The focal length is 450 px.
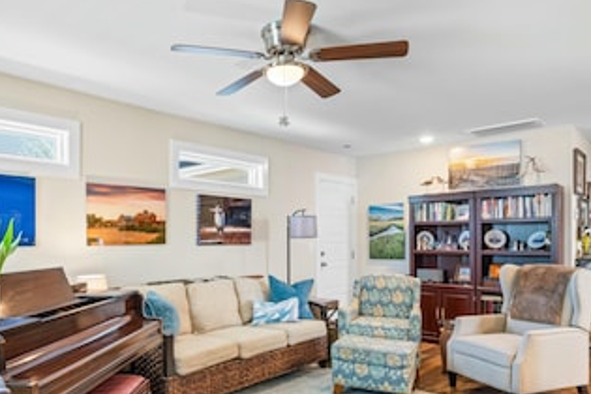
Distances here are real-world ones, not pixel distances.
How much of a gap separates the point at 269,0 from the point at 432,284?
14.7 ft

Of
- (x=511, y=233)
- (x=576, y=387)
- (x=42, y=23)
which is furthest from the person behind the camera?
(x=511, y=233)

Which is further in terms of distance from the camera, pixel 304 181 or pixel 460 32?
pixel 304 181

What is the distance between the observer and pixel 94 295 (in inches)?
109

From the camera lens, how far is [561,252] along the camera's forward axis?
5.36 metres

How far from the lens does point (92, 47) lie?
2.91 m

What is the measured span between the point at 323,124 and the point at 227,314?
229 centimetres

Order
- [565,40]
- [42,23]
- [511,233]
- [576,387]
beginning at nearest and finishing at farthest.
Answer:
[42,23] → [565,40] → [576,387] → [511,233]

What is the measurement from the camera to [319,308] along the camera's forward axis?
456 centimetres

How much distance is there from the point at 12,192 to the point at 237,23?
211 centimetres

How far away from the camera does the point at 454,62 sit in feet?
11.4

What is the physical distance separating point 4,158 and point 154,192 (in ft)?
4.58

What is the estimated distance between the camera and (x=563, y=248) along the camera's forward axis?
17.6ft

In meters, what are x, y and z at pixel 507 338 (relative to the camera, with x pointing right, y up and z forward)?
(1.69, -1.20, 3.94)

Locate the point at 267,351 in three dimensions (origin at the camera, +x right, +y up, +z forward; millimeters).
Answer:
(-267, -1316, 3701)

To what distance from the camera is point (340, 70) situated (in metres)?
3.53

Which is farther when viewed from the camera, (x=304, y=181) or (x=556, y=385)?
(x=304, y=181)

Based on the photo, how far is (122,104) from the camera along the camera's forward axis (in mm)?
4074

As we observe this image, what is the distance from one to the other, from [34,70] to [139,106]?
3.48 feet

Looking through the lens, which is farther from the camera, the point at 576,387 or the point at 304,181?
the point at 304,181

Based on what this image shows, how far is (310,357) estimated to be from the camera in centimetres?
416

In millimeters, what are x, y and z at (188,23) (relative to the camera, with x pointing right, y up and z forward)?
(-652, 995, 2674)

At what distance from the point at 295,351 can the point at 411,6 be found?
2827mm
